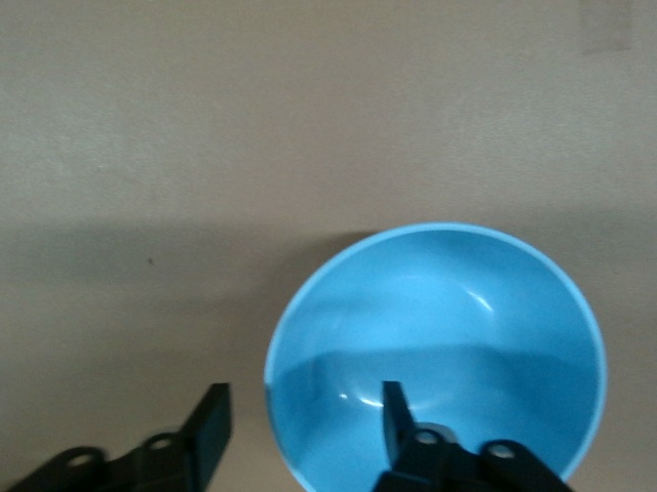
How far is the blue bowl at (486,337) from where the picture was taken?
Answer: I'd estimate 19.4 cm.
